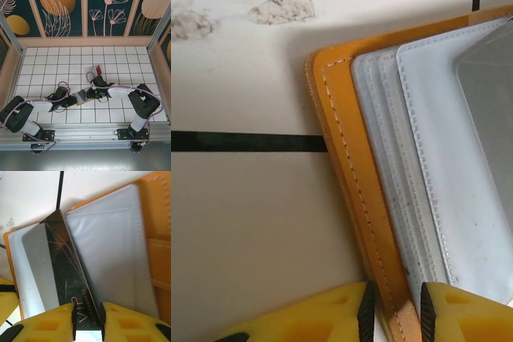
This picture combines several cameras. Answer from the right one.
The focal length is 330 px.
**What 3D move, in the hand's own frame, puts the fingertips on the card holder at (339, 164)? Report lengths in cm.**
Left 1.4 cm, then up 3.9 cm, then forward 0.3 cm.

